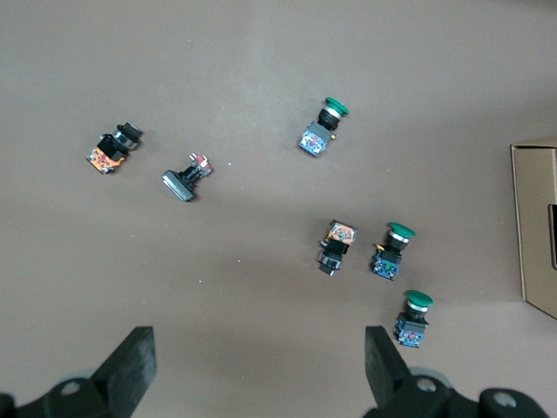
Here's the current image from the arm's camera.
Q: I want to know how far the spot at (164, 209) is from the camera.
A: 53.6 centimetres, roughly.
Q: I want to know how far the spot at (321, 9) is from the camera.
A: 49.4 centimetres, roughly.
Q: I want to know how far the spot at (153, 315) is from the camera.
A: 56.2 centimetres, roughly.
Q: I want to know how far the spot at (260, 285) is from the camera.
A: 55.2 centimetres, roughly.
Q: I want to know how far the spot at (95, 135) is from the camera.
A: 52.1 centimetres, roughly.
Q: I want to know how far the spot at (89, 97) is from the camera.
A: 51.4 centimetres, roughly.
